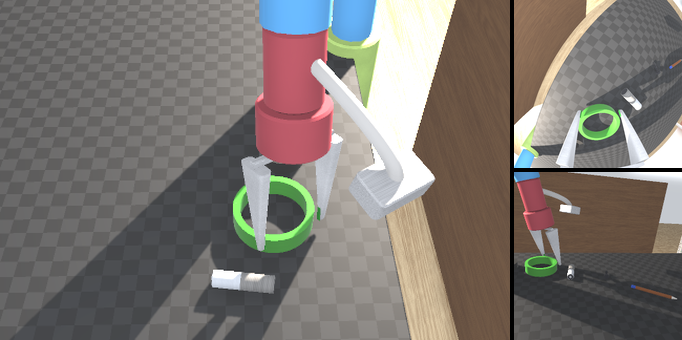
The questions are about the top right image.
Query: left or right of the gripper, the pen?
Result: right
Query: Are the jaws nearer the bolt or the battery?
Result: the battery
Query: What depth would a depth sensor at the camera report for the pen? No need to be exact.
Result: 6 inches
